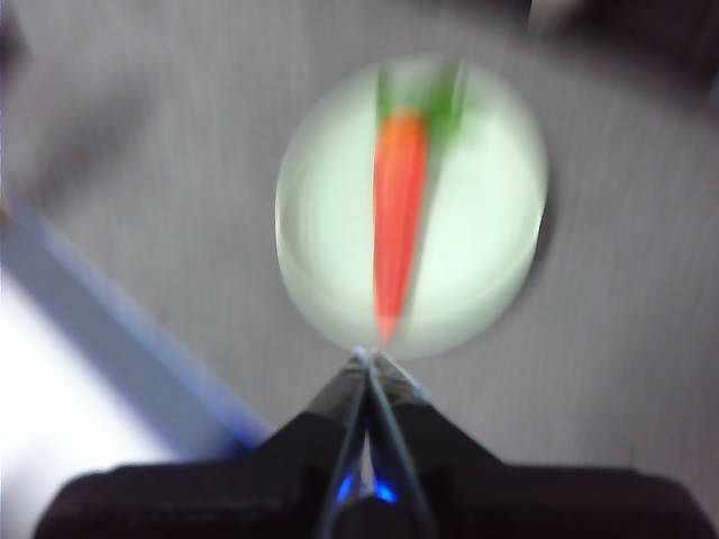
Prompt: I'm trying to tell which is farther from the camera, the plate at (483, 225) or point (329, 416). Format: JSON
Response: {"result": "plate at (483, 225)"}

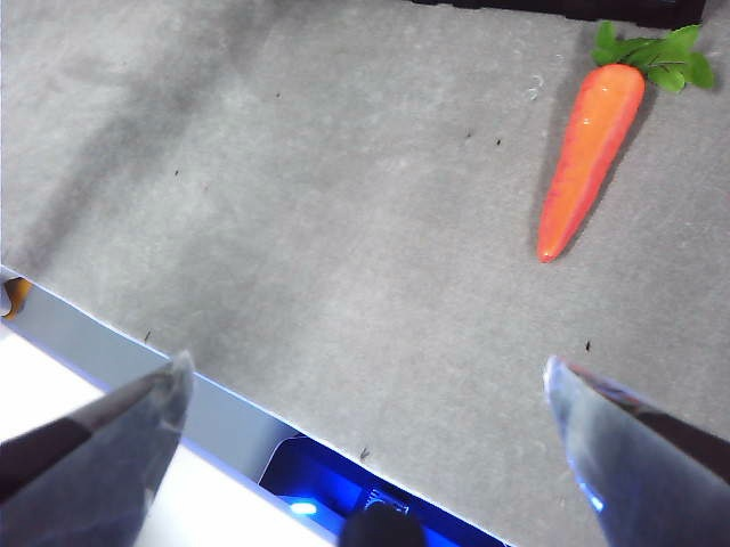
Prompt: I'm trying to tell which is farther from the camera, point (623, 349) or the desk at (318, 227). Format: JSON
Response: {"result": "desk at (318, 227)"}

